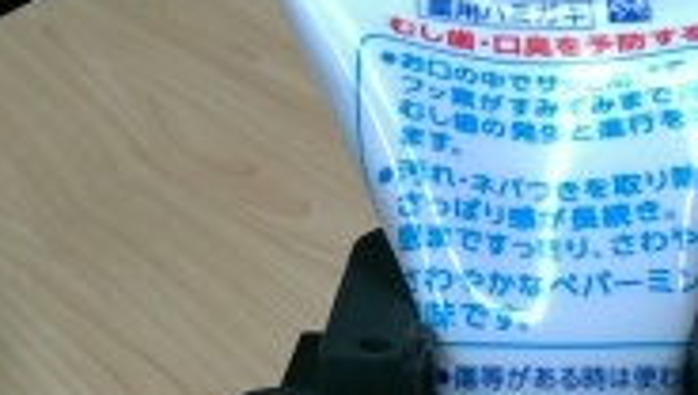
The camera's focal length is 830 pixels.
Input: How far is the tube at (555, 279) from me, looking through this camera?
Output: Roughly 8.0 centimetres.
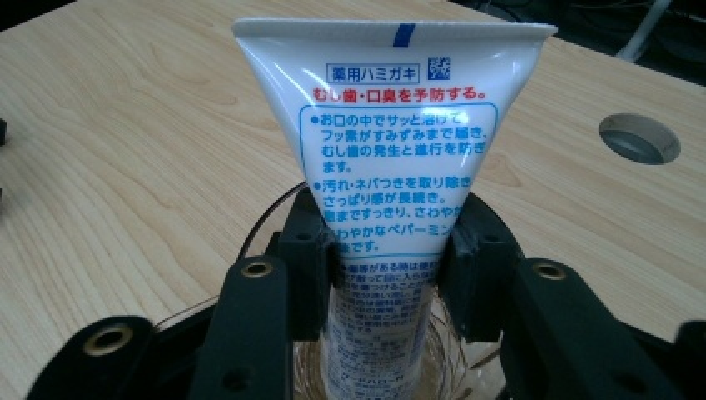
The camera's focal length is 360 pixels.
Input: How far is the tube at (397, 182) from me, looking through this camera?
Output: Roughly 7.7 centimetres.
